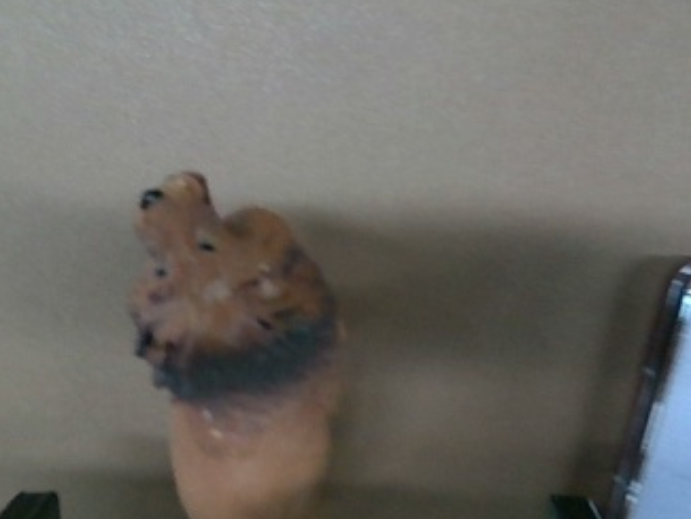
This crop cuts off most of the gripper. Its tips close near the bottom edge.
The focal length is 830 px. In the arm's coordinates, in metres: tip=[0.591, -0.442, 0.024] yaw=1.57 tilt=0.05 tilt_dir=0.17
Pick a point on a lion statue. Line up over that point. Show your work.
Lion statue: at (237, 417)
Going straight down, the gripper lands at: (305, 514)
Gap right in the image ≈ -0.009 m
Gap up in the image ≈ 0.031 m
Image right, in the arm's axes = (cos(yaw), sin(yaw)) = (cos(1.57), sin(1.57)) = (0.001, 1.000)
Image up, in the arm's axes = (-sin(yaw), cos(yaw)) = (-1.000, 0.001)
Move = gap right × image right + gap up × image up = -0.009 × (0.001, 1.000) + 0.031 × (-1.000, 0.001) = (-0.031, -0.009) m
New position = tip + move = (0.591, -0.442) + (-0.031, -0.009) = (0.560, -0.451) m
Distance to move = √((-0.031)² + (-0.009)²) = 0.032 m
Lined up to begin with (within 0.02 m)? 0.032 ≥ 0.02, so no
